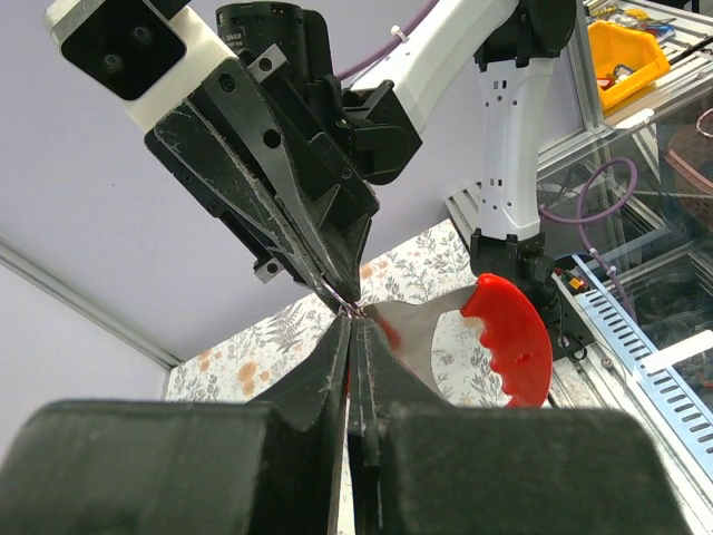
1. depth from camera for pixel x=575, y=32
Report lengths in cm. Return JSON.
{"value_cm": 67.3}
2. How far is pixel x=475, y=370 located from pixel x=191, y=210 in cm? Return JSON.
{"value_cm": 56.8}
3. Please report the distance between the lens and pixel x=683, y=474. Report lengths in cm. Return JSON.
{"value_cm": 41.1}
